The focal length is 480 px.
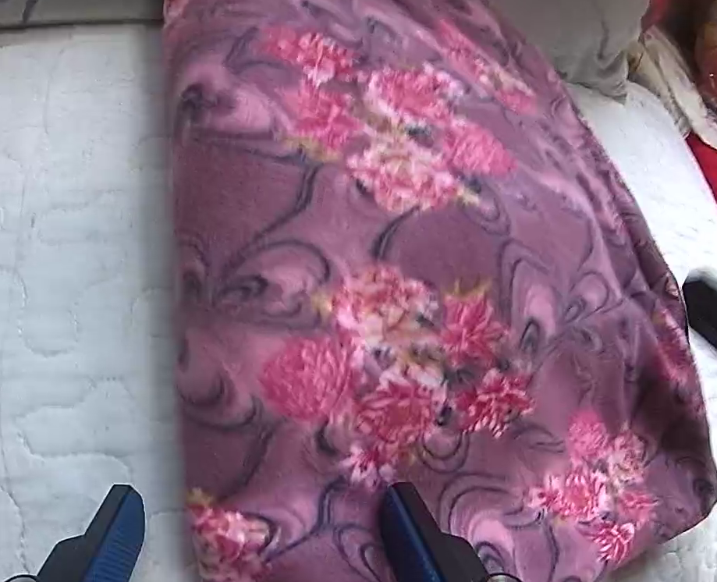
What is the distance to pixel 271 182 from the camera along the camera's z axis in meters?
0.122

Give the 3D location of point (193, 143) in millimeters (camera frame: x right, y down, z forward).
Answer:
(-44, -43, 125)

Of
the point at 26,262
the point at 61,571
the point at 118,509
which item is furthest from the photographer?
the point at 26,262

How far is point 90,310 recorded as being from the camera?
5.02 inches

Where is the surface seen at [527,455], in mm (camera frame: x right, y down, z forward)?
(56, 49, 141)

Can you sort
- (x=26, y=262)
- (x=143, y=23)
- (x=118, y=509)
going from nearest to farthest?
(x=118, y=509) < (x=26, y=262) < (x=143, y=23)

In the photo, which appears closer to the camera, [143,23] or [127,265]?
[127,265]

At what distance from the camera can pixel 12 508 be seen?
93 millimetres

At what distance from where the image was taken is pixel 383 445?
0.380 ft

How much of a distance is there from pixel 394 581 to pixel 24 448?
0.342ft

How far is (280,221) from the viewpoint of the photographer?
0.120 meters

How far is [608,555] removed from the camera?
0.446ft

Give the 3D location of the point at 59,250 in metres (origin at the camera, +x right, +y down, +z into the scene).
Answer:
(-0.094, -0.017, 0.132)

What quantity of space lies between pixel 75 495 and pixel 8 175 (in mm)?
116

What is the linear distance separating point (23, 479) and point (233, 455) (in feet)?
0.203

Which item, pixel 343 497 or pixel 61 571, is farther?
pixel 343 497

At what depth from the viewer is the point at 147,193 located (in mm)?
154

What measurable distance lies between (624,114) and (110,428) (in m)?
0.492

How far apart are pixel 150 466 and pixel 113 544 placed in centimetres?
3.4

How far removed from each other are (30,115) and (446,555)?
20.6cm

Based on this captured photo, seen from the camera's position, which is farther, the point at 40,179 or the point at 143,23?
the point at 143,23

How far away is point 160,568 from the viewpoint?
0.340 ft

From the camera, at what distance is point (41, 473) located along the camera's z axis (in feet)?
0.331
